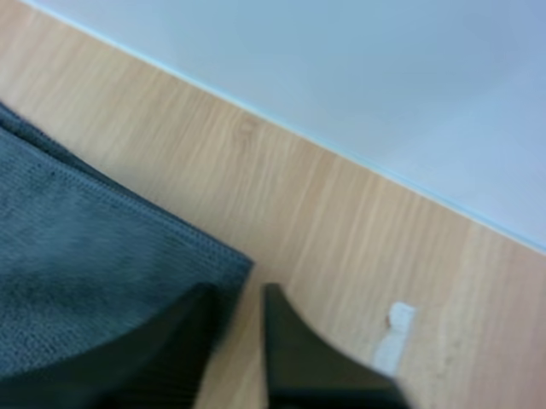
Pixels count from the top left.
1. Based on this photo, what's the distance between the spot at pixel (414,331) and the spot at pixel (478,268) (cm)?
That's roughly 4.8 cm.
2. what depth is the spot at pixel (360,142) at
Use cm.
16.9 cm from the camera.
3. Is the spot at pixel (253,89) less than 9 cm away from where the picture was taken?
No.
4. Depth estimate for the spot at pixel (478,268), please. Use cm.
Roughly 17.0 cm.
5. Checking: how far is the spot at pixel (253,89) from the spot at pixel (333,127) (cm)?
Straight line: 4.5 cm.
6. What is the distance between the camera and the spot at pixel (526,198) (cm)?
Maybe 15.7 cm.
